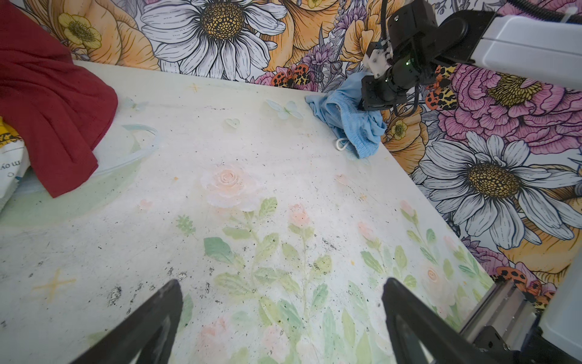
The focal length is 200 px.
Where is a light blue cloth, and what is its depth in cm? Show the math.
Pixel: (354, 124)
Opposite edges: (338, 88), (370, 155)
Apparent size = sqrt((370 - 338)**2 + (155 - 88)**2) = 74 px
Real size ~ 20.0 cm
Depth = focal length * real size / apparent size = 200 * 20.0 / 74 = 54.1 cm
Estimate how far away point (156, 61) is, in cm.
50.7
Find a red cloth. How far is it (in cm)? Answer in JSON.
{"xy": [57, 102], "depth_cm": 29.3}
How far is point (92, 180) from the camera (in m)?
0.298
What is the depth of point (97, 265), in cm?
24.6
